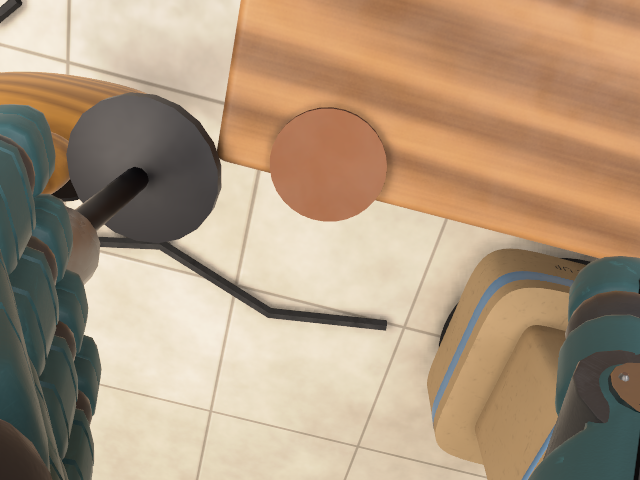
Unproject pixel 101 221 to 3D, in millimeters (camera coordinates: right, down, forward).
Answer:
(-136, -12, 321)

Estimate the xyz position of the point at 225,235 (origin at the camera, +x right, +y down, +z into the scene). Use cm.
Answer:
(-23.2, -1.1, 126.6)

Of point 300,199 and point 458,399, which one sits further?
point 458,399

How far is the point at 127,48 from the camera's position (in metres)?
1.090

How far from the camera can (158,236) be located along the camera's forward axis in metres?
0.421

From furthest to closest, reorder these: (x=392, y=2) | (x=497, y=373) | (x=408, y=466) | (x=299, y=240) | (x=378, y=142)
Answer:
(x=408, y=466) → (x=299, y=240) → (x=497, y=373) → (x=378, y=142) → (x=392, y=2)

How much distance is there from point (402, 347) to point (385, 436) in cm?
32.6

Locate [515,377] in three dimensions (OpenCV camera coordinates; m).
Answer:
(0.406, 0.285, 1.069)

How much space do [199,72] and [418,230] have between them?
1.990ft

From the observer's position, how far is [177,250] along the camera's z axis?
1.277m

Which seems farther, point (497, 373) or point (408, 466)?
point (408, 466)

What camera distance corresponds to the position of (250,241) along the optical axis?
126.8 cm

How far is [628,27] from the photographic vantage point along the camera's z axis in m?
0.341

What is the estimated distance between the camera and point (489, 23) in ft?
1.137

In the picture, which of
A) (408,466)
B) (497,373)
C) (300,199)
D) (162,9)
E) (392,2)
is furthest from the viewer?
(408,466)

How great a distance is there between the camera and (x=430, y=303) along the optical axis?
1.305 metres

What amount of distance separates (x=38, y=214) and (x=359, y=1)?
27.2cm

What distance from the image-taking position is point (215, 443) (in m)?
1.580

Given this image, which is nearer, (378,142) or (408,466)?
(378,142)

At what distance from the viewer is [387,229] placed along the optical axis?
1.225 m

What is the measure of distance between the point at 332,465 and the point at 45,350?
160.4 cm

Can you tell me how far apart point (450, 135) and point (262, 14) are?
0.159m

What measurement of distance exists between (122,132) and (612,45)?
0.348 metres
